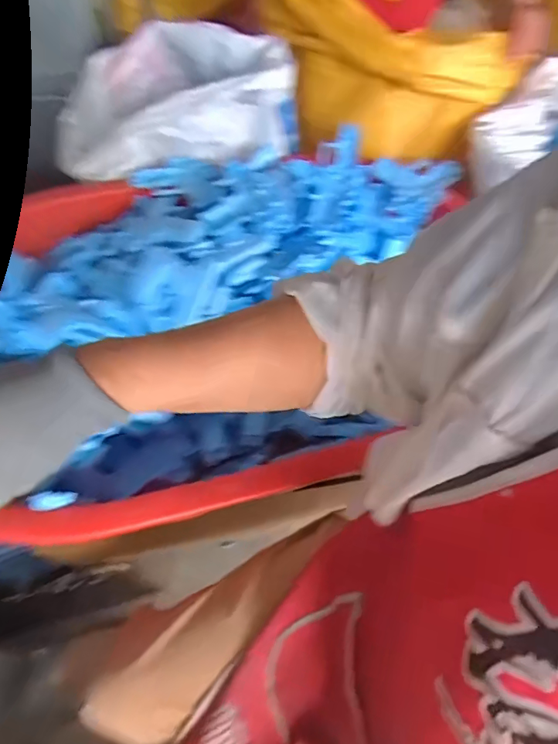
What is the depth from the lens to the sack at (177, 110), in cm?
79.3
